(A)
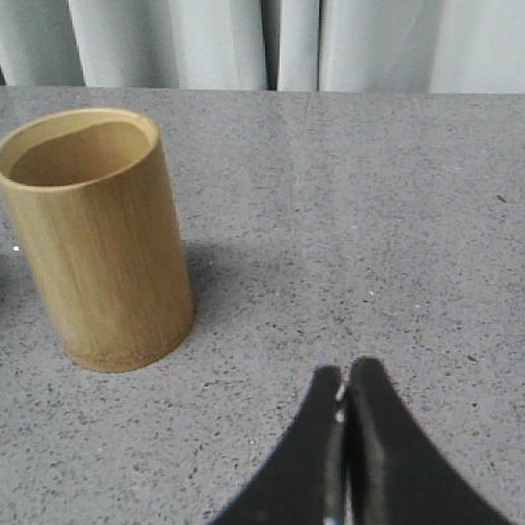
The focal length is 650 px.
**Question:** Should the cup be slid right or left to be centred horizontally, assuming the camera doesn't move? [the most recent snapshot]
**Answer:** Right.

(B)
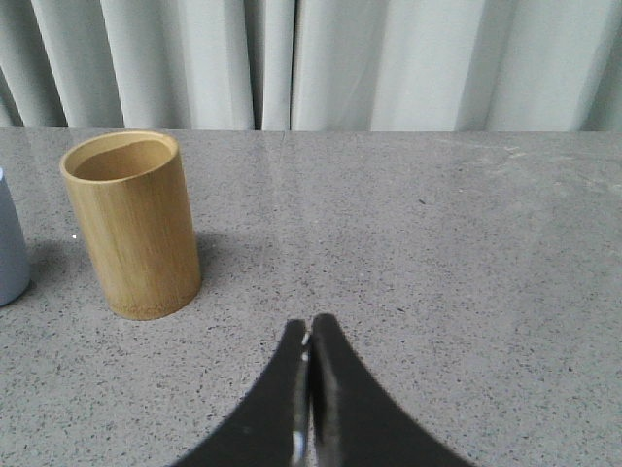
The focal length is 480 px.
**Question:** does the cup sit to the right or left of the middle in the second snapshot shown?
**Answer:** Left.

